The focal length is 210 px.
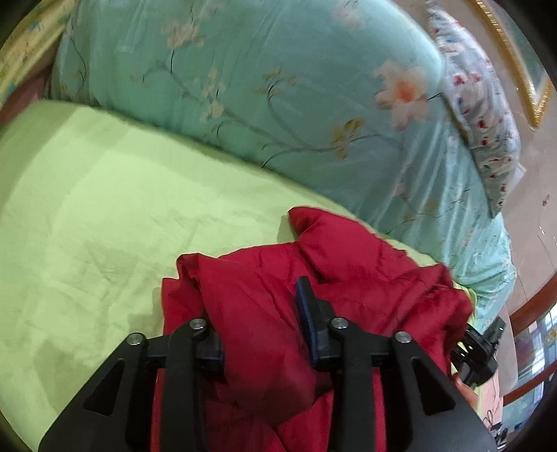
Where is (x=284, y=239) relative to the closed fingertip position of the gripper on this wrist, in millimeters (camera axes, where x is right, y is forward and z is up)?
(21, 149, 20)

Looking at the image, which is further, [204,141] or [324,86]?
[204,141]

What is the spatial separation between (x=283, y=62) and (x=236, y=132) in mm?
118

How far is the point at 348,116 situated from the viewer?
0.803 ft

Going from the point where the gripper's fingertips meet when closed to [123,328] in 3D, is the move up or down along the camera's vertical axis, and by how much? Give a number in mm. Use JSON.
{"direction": "down", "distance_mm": 57}

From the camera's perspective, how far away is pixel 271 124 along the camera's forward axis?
26.3 cm

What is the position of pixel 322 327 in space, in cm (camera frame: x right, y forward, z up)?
(2.2, 7.9, -4.0)

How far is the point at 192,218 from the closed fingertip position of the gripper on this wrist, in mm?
142

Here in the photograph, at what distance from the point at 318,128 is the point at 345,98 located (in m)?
0.057

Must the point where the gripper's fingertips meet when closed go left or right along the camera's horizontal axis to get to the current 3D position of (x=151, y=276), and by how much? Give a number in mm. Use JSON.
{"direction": "left", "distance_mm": 115}

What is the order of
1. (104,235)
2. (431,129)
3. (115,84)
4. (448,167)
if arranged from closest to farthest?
(104,235) → (115,84) → (431,129) → (448,167)

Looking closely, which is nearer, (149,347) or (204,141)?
(149,347)

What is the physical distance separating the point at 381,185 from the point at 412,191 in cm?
7.2

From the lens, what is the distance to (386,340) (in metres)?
0.069

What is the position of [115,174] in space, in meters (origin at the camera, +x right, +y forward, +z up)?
(-0.185, 0.206, 0.064)

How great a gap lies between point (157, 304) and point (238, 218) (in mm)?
140

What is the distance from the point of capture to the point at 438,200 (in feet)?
1.119

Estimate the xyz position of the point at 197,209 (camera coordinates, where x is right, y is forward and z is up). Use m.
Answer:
(-0.083, 0.242, 0.022)

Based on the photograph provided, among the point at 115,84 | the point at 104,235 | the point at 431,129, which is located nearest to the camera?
the point at 104,235

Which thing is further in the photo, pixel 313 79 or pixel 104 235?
pixel 313 79

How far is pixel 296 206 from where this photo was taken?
292 mm

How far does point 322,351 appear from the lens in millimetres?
68

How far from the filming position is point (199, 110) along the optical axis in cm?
25.2

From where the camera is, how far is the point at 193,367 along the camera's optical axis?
2.19 inches

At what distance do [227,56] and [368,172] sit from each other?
10.46 inches

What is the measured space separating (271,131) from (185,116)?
4.88 inches

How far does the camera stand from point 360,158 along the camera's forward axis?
29.1cm
